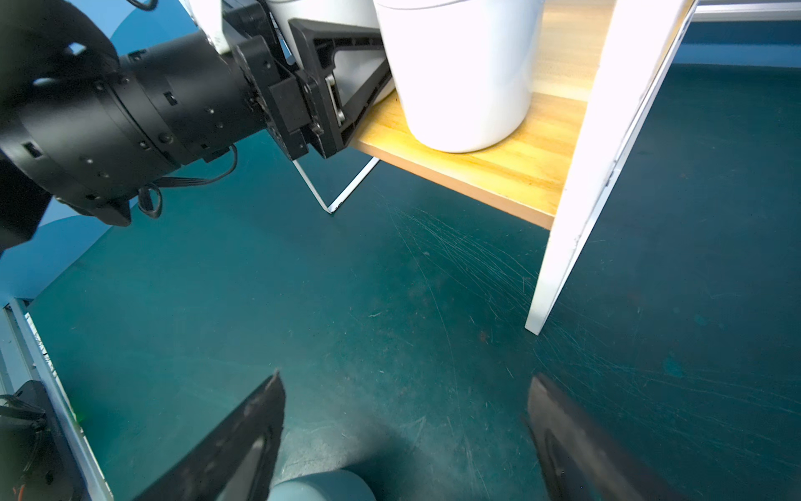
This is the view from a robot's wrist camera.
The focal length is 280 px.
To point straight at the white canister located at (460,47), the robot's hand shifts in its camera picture up.
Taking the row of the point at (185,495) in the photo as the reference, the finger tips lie above it.
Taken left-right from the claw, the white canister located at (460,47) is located 25 millimeters right.
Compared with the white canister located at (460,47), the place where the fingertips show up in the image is lower.
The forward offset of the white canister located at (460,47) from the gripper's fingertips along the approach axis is 79 millimeters.
